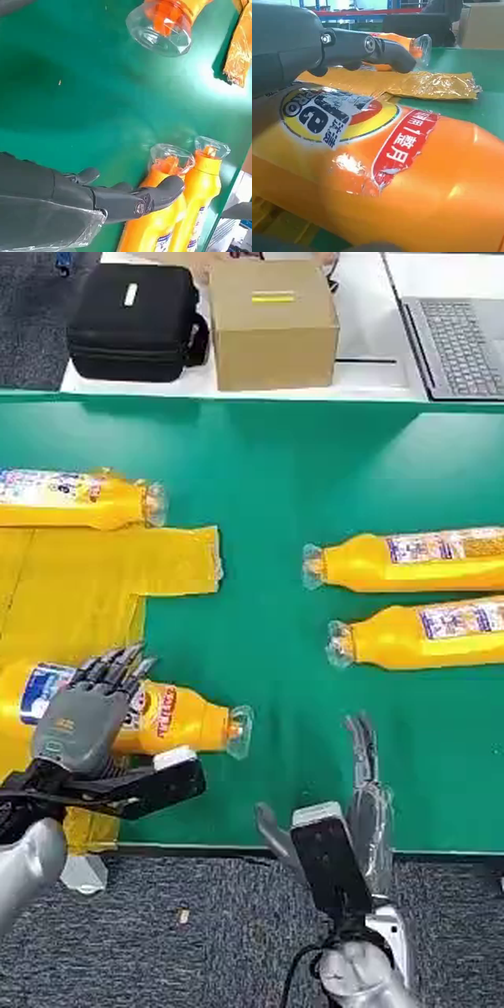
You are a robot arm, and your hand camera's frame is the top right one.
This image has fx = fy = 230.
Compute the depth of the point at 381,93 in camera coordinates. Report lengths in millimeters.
Its depth is about 315 mm.
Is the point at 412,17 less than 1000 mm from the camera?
yes
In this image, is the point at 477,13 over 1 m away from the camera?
no
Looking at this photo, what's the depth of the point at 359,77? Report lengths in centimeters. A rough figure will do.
The camera is 39 cm from the point at 359,77.
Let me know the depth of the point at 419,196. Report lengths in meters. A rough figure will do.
Approximately 0.08 m.
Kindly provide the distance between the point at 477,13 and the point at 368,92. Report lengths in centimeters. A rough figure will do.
52 cm or so.
